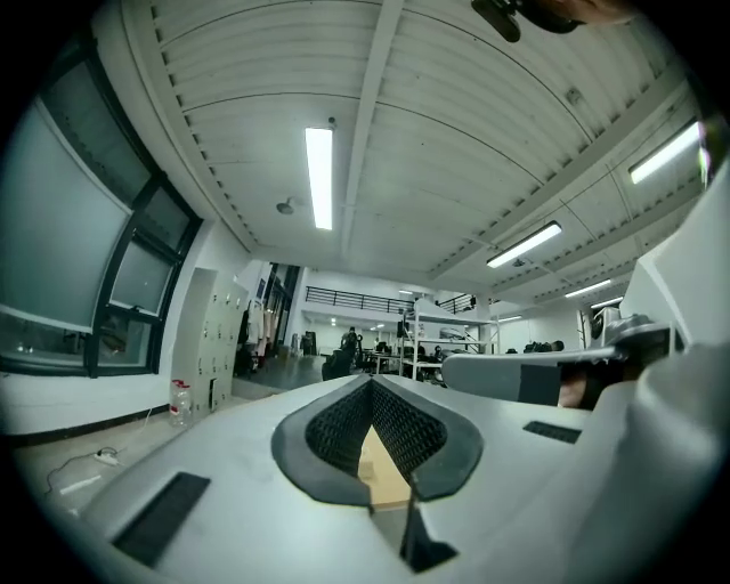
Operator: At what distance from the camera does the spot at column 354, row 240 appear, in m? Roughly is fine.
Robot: Approximately 2.66 m
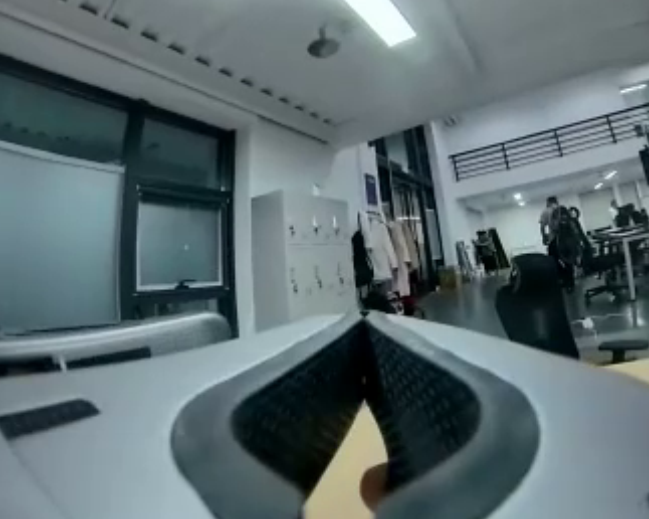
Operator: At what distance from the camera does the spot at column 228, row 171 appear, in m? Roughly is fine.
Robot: Approximately 2.72 m
